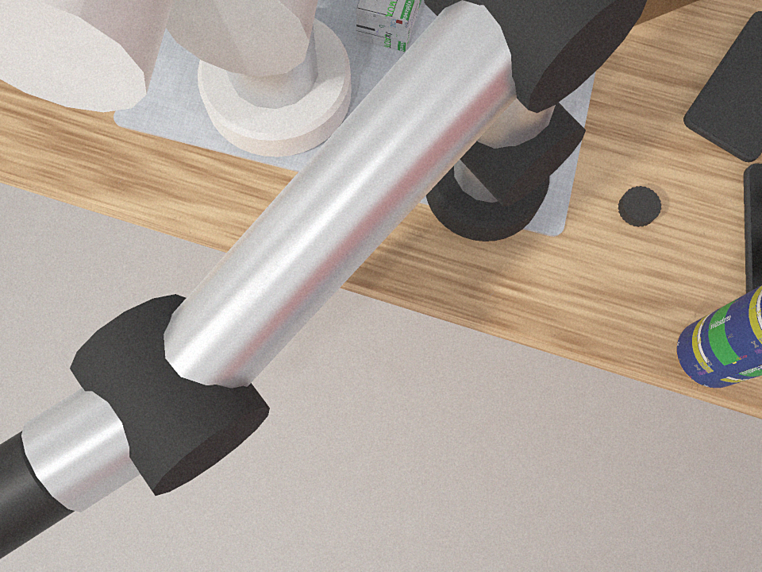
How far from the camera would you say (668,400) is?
1.325 meters

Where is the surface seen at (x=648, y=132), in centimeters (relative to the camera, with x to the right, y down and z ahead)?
(22.9, -13.2, 58.8)

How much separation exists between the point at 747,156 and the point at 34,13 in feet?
1.752

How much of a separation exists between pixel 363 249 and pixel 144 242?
1162 millimetres

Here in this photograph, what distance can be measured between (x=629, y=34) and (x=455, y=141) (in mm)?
380

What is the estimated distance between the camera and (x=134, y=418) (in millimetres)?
339

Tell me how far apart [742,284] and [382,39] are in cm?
36.1

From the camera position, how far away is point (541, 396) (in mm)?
1323

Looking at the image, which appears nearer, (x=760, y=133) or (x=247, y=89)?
(x=247, y=89)

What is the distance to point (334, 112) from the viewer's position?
1.800ft

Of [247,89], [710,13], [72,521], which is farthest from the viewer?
[72,521]

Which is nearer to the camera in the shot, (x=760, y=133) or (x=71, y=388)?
(x=760, y=133)

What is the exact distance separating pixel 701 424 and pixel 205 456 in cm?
119.6

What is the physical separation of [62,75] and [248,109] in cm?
20.3

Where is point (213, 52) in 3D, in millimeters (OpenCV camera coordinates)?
(-112, -156, 457)

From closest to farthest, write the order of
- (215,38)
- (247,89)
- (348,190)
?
(348,190)
(215,38)
(247,89)

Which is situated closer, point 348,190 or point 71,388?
point 348,190

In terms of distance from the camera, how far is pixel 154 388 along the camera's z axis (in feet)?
1.113

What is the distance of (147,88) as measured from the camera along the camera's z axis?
35.6cm

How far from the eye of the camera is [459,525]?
1249mm

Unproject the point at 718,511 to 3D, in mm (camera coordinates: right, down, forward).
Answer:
(624, 416, 1265)

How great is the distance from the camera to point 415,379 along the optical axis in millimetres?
1328

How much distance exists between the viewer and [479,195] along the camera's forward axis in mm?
517
